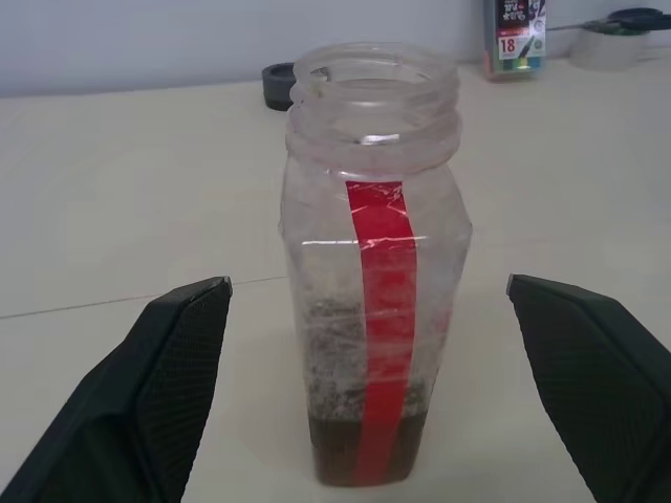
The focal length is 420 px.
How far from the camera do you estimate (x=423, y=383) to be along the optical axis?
0.401 feet

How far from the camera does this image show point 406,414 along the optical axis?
0.425 ft

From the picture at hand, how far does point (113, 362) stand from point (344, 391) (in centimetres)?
7.1

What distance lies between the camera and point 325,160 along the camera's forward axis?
84 mm

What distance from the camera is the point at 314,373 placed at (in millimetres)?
118

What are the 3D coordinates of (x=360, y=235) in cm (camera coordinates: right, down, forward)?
(0.5, -0.3, 9.0)

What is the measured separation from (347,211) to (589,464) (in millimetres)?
66

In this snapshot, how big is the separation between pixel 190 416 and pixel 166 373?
13 mm

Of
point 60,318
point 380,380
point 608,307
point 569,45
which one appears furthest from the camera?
point 569,45

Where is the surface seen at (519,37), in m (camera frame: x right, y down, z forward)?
(0.223, -0.266, 0.515)

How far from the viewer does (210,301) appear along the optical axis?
89 mm

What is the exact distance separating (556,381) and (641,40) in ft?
2.184

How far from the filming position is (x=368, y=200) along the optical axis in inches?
3.41

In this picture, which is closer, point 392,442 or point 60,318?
point 392,442

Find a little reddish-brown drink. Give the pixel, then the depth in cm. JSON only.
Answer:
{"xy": [363, 455], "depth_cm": 14.3}

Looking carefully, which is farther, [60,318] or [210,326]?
[60,318]

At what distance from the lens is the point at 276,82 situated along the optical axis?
1.431 feet

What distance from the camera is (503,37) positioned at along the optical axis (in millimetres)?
514
